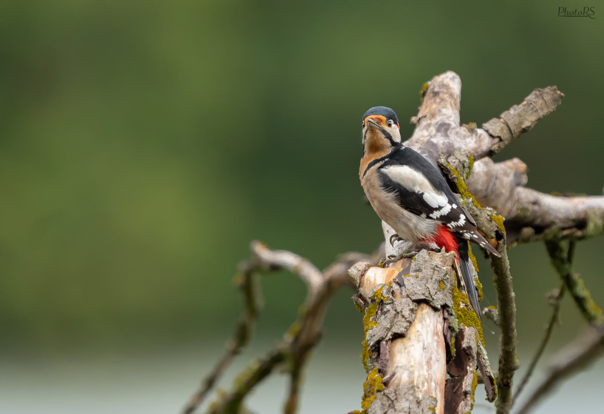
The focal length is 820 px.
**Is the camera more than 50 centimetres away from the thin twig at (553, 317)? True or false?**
True

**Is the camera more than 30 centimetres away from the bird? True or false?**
True

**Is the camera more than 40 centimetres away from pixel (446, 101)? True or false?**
True

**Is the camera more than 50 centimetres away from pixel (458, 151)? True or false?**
True

